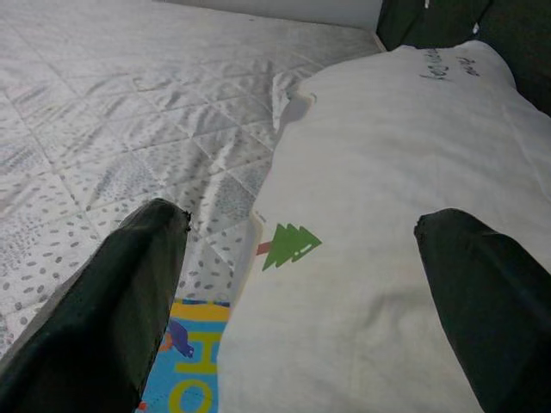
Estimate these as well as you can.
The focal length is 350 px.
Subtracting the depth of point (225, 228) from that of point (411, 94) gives -3.3 inches.
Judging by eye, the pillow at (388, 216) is 9.0 inches from the camera.
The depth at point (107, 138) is 20.8 inches.
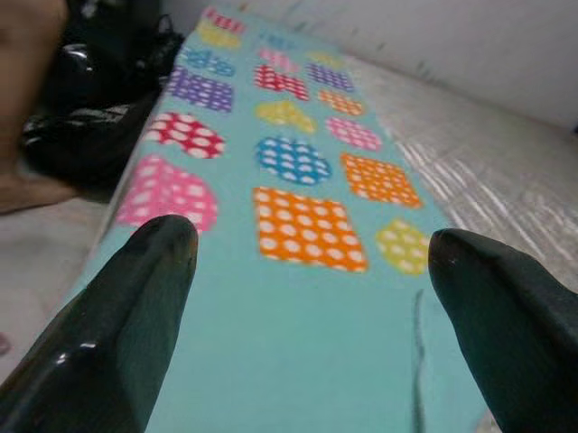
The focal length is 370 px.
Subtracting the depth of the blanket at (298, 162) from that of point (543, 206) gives 9.0 inches.
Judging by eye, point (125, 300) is 2.5 inches from the camera.
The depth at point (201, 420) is 9.8 inches.
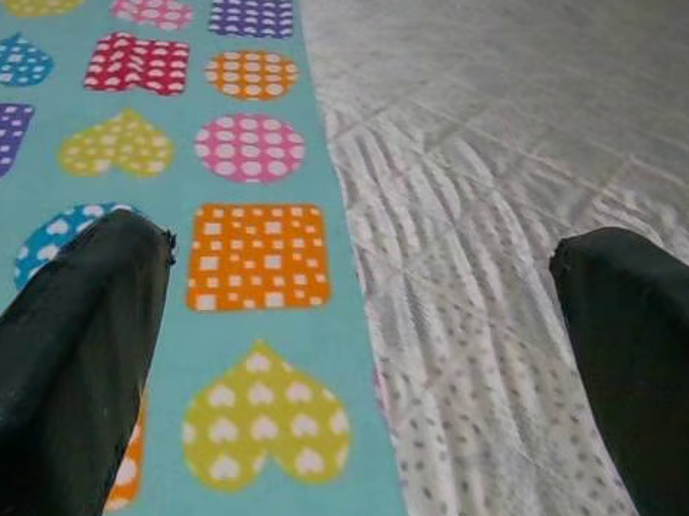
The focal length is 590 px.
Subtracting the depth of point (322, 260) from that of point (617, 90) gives 12.8 inches.
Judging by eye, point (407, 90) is 32.3 inches from the camera.
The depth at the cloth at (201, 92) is 29.0 inches.
